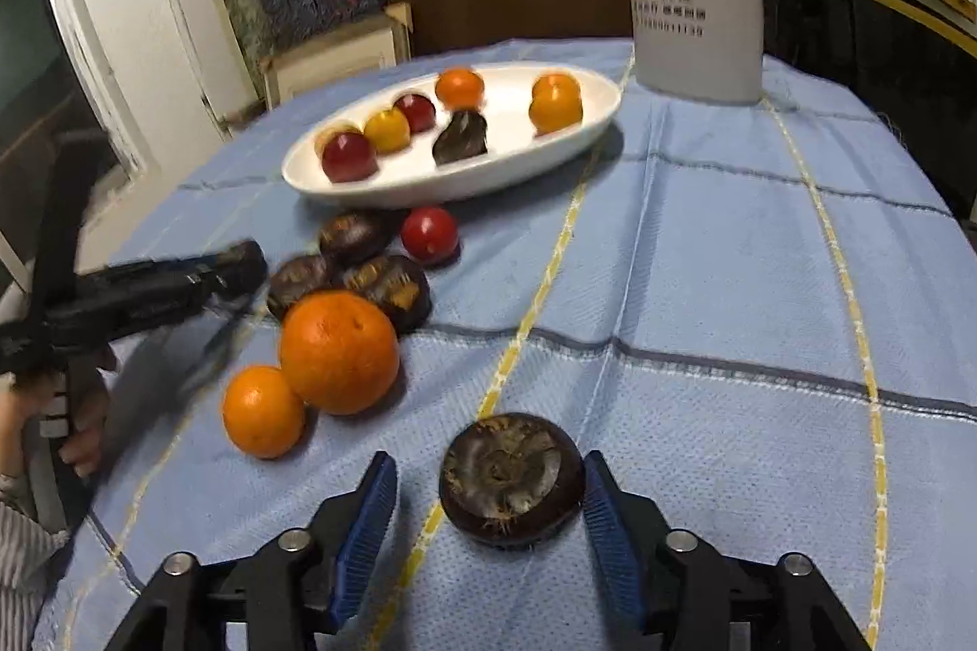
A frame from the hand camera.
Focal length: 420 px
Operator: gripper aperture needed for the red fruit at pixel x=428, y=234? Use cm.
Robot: roughly 2.7 cm
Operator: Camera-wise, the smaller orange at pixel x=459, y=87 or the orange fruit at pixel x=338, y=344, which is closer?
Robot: the orange fruit
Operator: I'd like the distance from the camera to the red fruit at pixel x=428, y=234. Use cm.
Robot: roughly 19.1 cm
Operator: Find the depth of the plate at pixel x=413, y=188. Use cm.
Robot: roughly 19.7 cm
